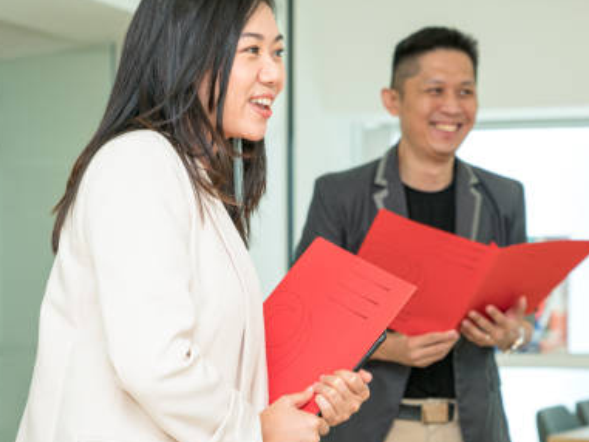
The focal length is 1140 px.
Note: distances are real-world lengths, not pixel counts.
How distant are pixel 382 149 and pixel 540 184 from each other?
2.79 feet

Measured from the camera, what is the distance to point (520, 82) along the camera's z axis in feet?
17.4

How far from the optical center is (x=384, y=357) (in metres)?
2.58

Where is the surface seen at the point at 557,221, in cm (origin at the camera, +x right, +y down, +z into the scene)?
(136, 0, 587)

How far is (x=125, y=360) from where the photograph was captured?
1.38m

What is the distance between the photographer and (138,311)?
1.38m

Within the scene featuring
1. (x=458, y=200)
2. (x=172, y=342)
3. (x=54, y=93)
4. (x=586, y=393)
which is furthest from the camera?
(x=586, y=393)

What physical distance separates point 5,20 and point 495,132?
2.59 meters

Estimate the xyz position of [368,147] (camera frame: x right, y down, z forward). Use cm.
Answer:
(40, -39, 612)

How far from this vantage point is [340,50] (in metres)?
5.57

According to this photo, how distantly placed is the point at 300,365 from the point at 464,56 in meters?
1.41

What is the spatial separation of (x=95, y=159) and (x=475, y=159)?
4.67m

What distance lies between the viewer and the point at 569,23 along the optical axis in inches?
207

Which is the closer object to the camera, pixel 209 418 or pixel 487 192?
pixel 209 418

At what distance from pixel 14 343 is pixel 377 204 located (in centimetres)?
272

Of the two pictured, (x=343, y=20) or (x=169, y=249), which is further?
(x=343, y=20)

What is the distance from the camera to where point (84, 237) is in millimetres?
1468

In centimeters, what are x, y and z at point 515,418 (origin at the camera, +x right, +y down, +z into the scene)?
(114, 102, 589)

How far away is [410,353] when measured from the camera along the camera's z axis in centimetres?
250

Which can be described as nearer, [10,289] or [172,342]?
[172,342]

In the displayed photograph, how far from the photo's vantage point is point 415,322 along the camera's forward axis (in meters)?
2.51

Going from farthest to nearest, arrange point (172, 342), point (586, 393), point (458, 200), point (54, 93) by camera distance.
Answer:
point (586, 393)
point (54, 93)
point (458, 200)
point (172, 342)

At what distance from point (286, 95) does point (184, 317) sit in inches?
153
